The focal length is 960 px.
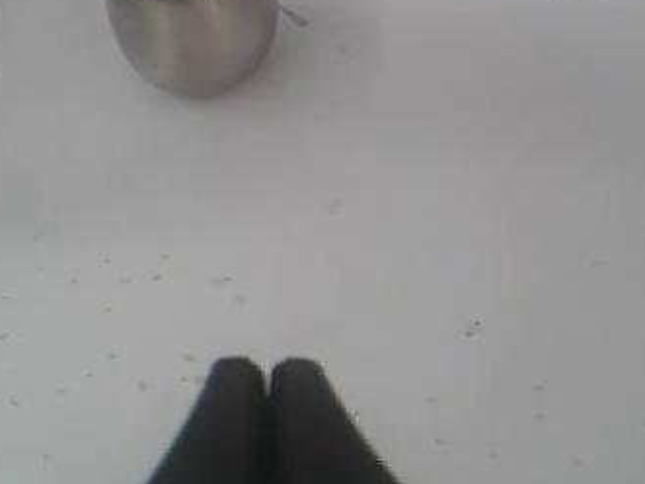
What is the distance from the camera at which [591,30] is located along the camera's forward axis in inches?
18.05

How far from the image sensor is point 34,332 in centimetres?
38.6

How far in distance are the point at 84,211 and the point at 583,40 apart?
0.798ft

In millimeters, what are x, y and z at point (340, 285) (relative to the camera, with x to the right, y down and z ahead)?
(7, 18, 395)

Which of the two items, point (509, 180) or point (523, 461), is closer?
point (523, 461)

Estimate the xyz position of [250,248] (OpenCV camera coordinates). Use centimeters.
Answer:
(-3.0, 0.3, 40.4)

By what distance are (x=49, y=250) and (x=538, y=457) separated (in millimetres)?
211

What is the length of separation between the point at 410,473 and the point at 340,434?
270 millimetres

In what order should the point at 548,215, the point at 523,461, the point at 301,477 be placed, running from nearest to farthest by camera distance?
the point at 301,477, the point at 523,461, the point at 548,215

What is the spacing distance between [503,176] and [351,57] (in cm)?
9.3

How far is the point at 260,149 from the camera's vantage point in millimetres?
428

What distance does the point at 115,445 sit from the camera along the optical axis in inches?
14.33

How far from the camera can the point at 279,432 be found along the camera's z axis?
98 millimetres

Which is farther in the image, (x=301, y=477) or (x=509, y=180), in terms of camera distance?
(x=509, y=180)

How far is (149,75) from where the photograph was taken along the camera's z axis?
42.5 cm

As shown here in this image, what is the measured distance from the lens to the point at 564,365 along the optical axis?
0.38 meters

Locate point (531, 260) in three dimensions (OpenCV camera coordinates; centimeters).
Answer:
(8.4, 0.7, 40.0)

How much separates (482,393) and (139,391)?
131 millimetres

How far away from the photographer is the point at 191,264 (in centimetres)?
40.0

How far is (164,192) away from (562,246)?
0.17 metres

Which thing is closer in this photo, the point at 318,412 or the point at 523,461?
the point at 318,412

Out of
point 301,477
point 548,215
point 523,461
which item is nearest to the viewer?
point 301,477

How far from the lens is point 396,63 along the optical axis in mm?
450
